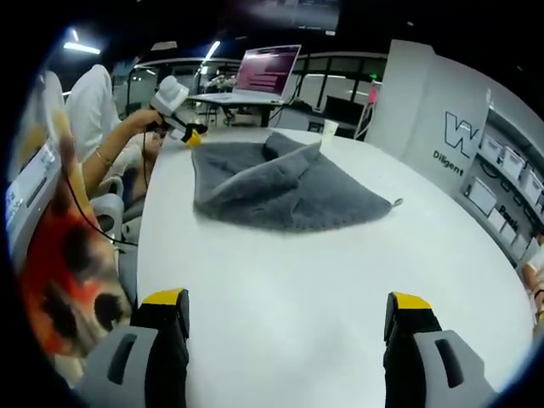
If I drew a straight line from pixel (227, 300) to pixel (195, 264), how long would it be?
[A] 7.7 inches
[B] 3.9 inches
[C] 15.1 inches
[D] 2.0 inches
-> D
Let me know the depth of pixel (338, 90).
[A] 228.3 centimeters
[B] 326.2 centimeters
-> B
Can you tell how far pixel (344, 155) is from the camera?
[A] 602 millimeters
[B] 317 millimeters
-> A
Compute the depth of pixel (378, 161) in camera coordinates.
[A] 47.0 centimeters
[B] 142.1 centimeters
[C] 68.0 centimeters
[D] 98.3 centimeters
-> C
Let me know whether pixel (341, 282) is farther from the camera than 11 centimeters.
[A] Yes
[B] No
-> A
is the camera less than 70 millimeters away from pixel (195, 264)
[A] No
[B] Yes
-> A
